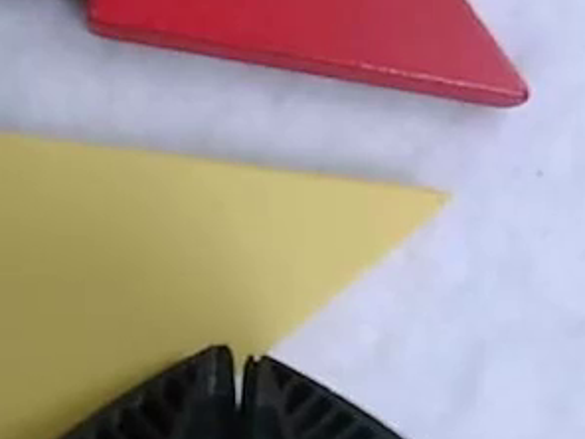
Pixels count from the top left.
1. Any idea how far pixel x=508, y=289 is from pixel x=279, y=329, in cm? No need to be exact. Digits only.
4
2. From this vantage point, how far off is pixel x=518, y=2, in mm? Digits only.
141
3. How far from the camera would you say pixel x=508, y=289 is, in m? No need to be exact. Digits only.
0.14
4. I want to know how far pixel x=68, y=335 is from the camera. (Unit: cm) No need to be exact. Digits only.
12
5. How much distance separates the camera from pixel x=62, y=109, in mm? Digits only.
131
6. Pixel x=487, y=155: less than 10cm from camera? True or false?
False
